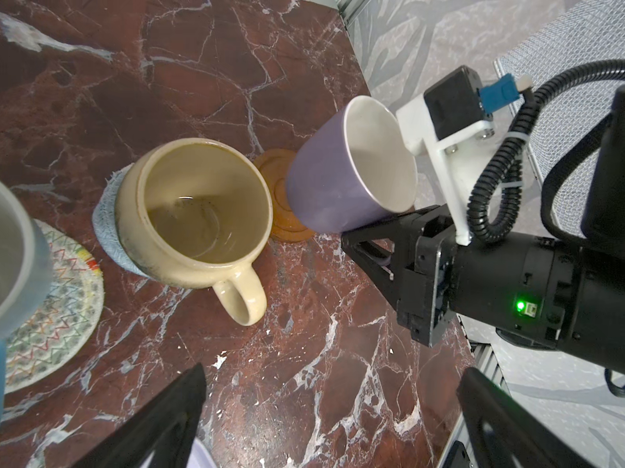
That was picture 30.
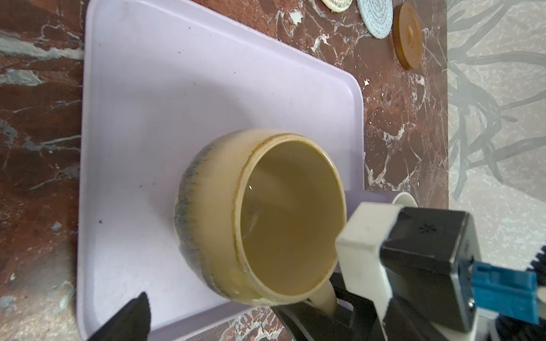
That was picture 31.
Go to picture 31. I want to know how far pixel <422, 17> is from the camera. 55.7 cm
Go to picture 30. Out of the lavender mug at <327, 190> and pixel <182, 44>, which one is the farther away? pixel <182, 44>
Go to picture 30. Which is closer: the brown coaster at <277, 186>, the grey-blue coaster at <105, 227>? the grey-blue coaster
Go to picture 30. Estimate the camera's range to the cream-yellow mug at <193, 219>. 25.6 cm
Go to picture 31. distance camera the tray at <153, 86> 18.3 cm
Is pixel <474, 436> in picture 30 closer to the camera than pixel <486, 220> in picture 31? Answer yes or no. yes
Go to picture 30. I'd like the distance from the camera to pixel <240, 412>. 25.3 cm
